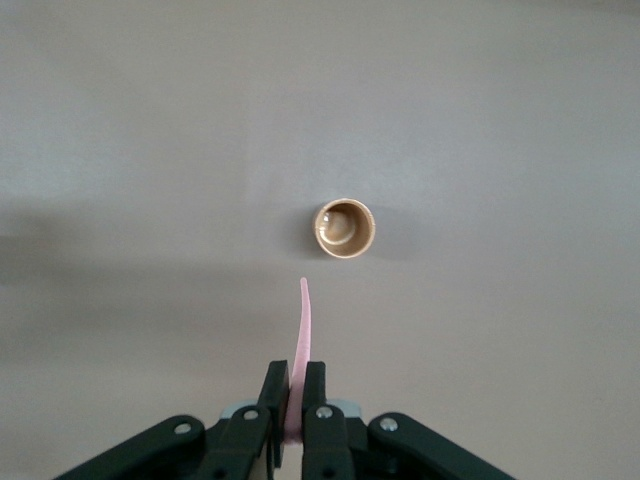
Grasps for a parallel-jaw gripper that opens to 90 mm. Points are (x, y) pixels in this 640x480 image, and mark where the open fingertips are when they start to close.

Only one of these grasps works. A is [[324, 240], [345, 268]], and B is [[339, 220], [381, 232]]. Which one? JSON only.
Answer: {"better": "B", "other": "slips"}

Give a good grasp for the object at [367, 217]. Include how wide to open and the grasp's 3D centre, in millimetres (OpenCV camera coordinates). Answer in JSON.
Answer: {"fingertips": [[304, 226], [330, 233]], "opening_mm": 42, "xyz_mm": [-8, -18, 613]}

